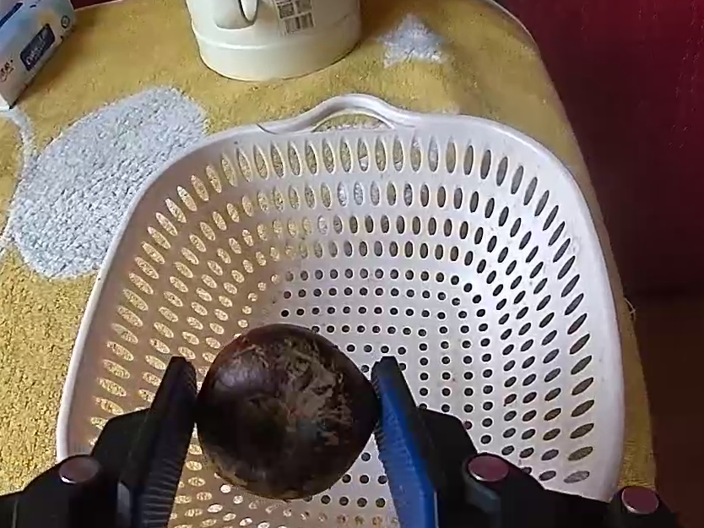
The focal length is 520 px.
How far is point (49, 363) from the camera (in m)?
0.240
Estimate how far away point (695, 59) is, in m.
0.610
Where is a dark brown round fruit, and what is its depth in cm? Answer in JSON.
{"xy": [286, 410], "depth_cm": 10.4}
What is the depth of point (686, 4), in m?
0.568
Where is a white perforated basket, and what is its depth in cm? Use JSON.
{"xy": [441, 242], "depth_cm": 21.4}
